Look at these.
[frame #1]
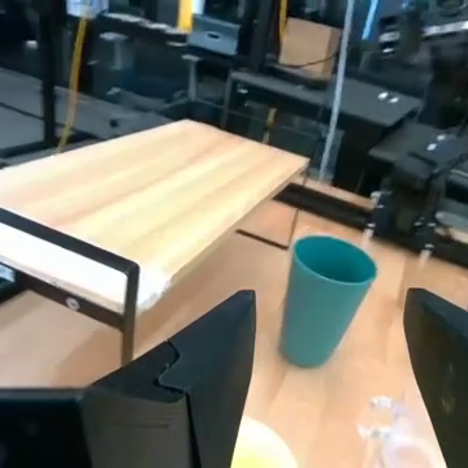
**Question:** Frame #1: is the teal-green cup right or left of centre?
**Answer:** Right.

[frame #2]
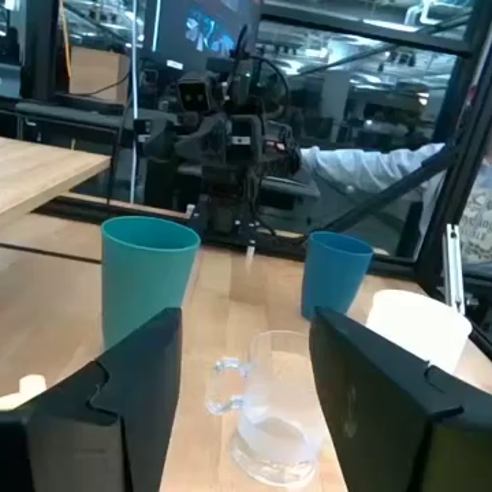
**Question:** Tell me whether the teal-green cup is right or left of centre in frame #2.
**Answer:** Left.

